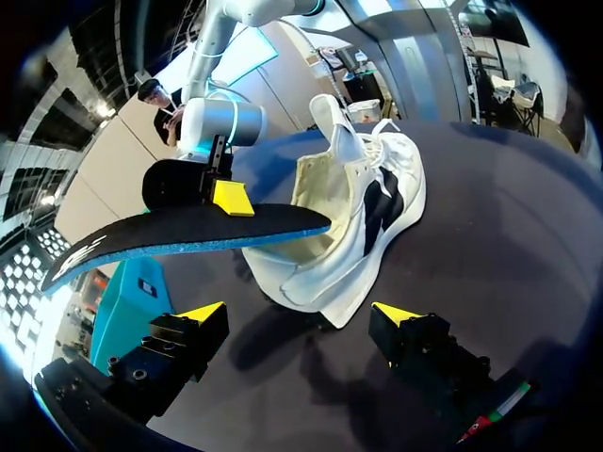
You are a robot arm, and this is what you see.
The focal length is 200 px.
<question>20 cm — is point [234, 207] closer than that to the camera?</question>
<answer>yes</answer>
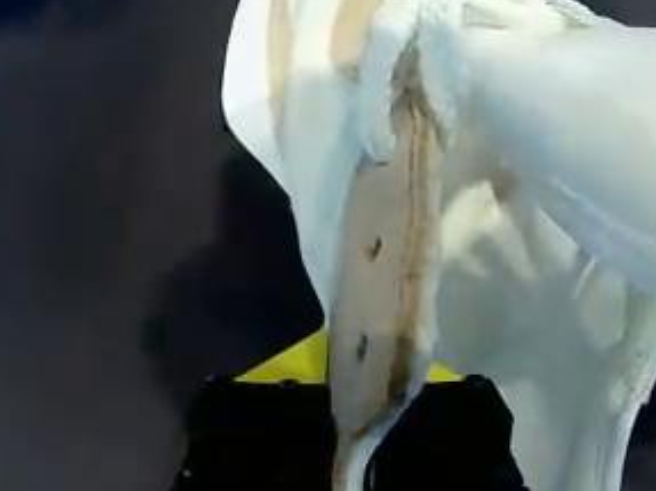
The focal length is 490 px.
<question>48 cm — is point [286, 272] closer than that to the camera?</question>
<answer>yes</answer>
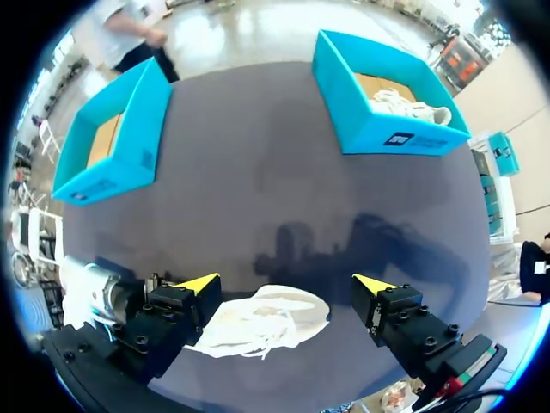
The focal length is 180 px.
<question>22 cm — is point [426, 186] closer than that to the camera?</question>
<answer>no</answer>
